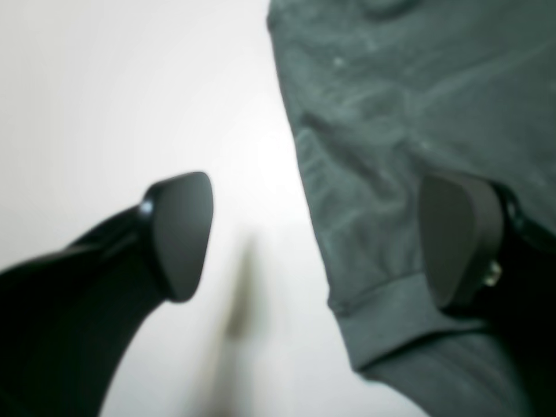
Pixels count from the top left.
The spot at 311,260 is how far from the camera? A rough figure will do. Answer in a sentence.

The depth is 5 in.

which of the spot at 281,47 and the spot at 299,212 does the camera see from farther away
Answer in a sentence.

It's the spot at 281,47.

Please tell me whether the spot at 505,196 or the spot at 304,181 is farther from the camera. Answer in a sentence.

That would be the spot at 304,181.

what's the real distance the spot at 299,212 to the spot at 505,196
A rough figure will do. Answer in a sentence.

They're about 3 in apart.

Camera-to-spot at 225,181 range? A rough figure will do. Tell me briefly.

Close to 6 in.

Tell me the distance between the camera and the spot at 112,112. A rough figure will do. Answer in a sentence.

I'd say 8 in.

